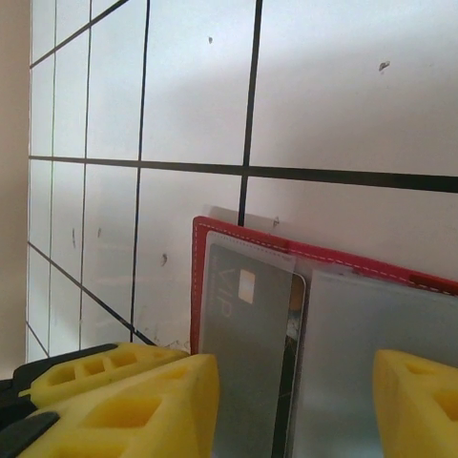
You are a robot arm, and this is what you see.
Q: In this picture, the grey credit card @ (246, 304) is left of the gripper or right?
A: left
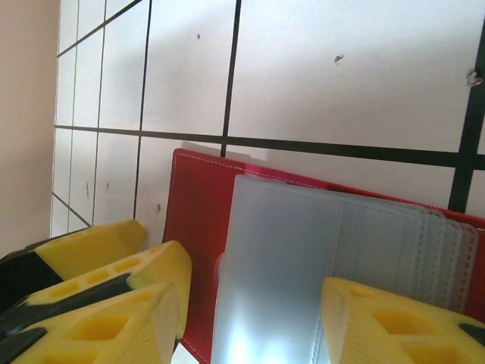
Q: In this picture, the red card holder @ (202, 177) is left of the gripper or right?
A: left
